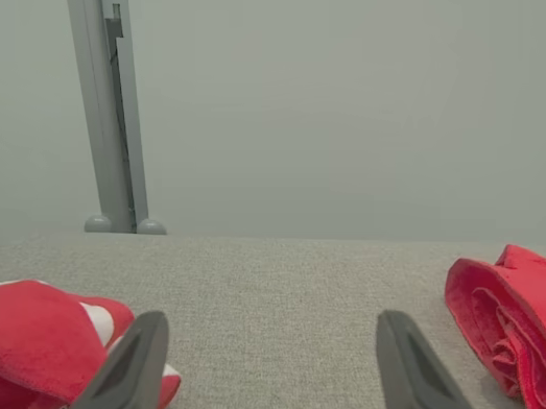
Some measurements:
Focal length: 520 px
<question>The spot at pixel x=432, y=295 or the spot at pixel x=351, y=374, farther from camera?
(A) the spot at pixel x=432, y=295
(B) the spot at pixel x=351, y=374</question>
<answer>A</answer>
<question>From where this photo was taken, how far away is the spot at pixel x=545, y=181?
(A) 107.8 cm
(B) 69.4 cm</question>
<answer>B</answer>
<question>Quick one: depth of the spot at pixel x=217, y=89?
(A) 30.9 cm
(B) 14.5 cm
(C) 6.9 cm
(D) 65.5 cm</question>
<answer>D</answer>
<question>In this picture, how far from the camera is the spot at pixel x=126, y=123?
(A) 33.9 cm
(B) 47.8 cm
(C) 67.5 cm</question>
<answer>C</answer>
